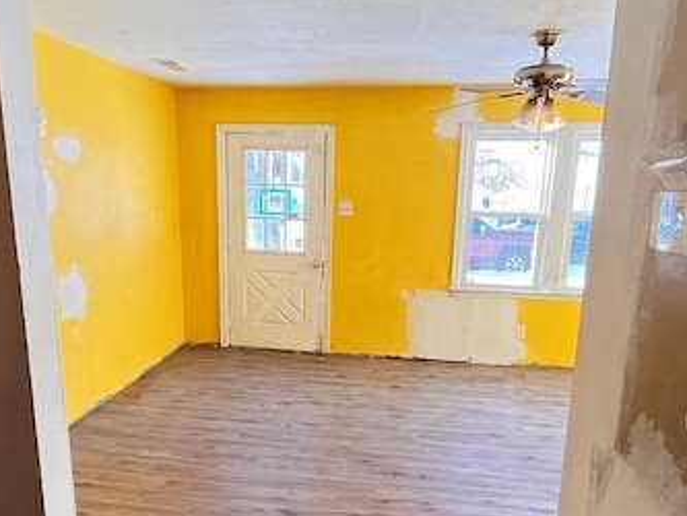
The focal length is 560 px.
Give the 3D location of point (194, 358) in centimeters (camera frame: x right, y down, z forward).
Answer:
(-127, 86, 470)

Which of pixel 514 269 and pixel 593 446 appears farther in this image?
pixel 514 269

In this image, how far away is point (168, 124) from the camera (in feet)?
15.1

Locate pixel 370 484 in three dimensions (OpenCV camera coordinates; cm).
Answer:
(13, 114, 273)

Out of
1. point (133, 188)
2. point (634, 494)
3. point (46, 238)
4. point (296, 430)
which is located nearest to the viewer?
point (634, 494)

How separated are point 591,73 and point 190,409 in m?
3.54

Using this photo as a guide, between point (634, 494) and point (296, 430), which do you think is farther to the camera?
point (296, 430)

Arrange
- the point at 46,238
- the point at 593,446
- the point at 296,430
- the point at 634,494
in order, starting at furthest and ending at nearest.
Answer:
the point at 296,430 → the point at 46,238 → the point at 593,446 → the point at 634,494

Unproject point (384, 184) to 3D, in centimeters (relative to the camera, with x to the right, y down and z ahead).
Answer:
(33, -58, 461)

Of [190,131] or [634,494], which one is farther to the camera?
[190,131]

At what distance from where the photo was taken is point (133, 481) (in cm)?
269

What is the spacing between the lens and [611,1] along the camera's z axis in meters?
2.37

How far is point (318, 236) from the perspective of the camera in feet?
15.6

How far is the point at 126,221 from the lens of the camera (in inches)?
155

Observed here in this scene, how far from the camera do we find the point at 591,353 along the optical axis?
115 cm

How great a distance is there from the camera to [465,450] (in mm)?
3153

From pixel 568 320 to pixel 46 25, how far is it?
4.05 metres

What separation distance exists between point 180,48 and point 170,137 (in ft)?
4.95

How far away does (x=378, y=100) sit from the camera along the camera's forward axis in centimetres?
453

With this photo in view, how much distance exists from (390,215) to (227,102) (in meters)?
1.63

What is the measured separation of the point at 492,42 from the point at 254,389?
2.70 meters

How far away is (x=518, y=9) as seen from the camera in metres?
2.48

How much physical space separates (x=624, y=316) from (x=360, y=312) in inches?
151
